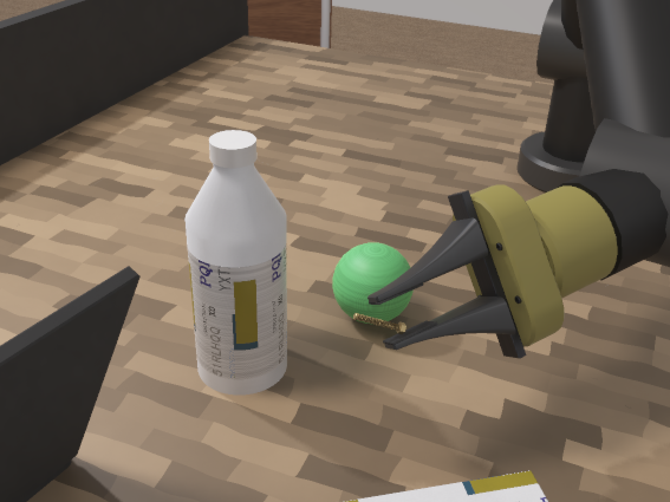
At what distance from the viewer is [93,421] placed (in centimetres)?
52.6

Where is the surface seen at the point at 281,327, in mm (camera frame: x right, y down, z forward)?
(-38, 55, 543)

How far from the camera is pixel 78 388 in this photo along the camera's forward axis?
404 millimetres

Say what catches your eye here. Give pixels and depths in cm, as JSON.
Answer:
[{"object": "bottle", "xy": [238, 272], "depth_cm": 49.3}, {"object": "ball", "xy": [369, 278], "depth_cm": 58.5}]

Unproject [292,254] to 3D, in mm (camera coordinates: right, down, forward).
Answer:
(-40, 3, 713)

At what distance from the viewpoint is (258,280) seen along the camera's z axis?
19.76 inches

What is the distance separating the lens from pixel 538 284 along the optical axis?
0.446 metres

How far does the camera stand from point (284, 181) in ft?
2.758

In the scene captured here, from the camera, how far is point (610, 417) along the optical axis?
0.541m

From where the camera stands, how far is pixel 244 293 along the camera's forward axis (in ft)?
1.651

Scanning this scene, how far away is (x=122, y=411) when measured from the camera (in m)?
0.534

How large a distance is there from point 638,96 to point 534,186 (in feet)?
1.082

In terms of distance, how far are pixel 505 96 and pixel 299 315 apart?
60.7 cm

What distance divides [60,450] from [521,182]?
58.5 centimetres
